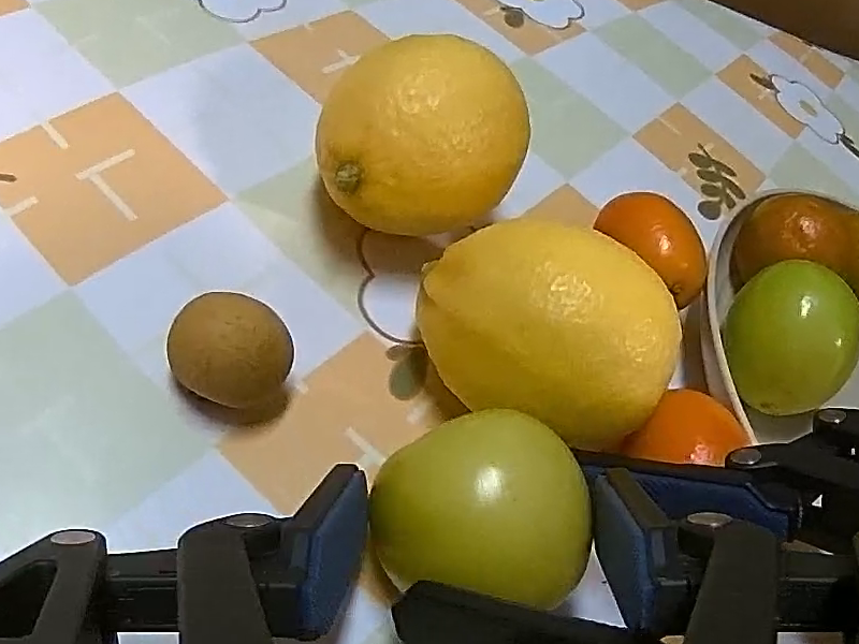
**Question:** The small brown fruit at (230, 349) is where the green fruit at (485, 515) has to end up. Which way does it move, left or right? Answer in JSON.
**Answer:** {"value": "left"}

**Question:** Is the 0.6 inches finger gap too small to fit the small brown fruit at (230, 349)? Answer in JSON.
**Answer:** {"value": true}

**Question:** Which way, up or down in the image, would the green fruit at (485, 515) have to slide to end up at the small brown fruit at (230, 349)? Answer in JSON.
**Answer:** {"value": "up"}

